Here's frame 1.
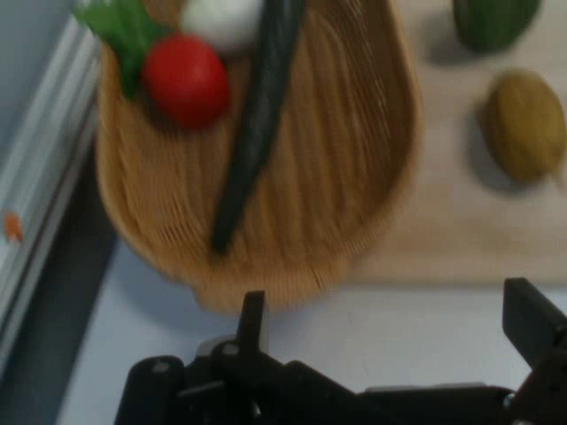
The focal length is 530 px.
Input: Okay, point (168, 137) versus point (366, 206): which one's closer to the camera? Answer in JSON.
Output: {"estimate": "point (366, 206)"}
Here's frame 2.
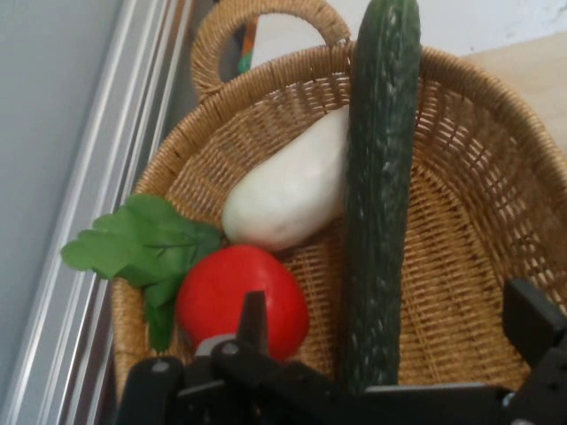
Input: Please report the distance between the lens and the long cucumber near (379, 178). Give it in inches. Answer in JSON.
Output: {"estimate_in": 11.7}
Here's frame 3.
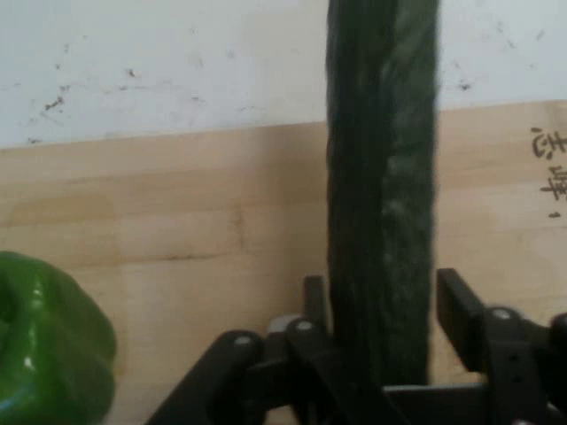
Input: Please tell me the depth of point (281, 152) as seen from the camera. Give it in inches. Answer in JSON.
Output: {"estimate_in": 10.3}
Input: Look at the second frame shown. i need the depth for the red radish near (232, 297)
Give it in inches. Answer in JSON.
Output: {"estimate_in": 12.0}
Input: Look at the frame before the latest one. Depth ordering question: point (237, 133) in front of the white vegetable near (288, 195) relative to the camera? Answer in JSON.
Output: {"estimate": false}
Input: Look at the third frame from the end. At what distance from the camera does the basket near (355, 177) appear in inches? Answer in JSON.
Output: {"estimate_in": 18.2}
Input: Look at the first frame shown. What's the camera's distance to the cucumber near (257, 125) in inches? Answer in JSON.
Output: {"estimate_in": 18.4}
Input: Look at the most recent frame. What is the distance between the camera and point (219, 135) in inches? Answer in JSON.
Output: {"estimate_in": 10.5}
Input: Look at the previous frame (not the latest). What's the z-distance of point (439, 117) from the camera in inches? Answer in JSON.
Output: {"estimate_in": 14.0}
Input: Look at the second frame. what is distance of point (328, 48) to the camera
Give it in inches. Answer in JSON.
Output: {"estimate_in": 13.8}
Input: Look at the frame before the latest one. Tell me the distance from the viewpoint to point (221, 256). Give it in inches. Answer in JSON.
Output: {"estimate_in": 12.6}
